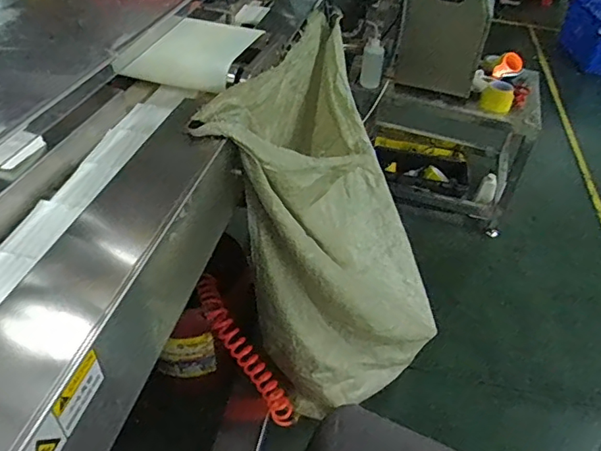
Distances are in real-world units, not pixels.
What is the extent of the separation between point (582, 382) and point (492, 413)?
27.1cm

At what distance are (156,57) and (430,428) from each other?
114.5 centimetres

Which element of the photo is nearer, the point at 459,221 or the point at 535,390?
the point at 535,390

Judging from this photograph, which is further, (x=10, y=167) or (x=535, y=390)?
(x=535, y=390)

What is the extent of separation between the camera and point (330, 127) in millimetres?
1141

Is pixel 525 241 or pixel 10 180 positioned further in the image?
pixel 525 241

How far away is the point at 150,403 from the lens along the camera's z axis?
127.4 cm

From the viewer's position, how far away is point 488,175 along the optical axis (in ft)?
6.141

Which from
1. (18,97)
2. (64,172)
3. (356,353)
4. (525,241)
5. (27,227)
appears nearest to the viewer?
(18,97)

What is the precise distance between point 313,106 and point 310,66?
92mm

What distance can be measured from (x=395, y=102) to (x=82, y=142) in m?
1.231

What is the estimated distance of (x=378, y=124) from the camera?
2.206 meters

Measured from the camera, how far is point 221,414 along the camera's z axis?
133.7cm

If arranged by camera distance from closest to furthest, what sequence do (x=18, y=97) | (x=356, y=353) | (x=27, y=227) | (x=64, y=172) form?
(x=18, y=97) < (x=27, y=227) < (x=64, y=172) < (x=356, y=353)

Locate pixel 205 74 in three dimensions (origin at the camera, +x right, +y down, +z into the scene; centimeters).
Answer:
(-15.5, -24.5, 82.8)

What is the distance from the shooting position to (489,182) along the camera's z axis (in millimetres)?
1866

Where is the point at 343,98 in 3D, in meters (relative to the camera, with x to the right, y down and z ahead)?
(0.099, -0.293, 1.163)

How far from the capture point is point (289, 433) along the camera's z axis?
1.262 metres

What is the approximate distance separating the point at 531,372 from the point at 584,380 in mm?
150

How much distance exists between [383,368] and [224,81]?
83.5cm

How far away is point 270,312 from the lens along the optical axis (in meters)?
1.010

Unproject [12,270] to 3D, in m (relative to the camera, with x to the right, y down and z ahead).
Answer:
(-0.312, 0.049, 0.569)

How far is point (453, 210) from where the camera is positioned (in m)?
1.906
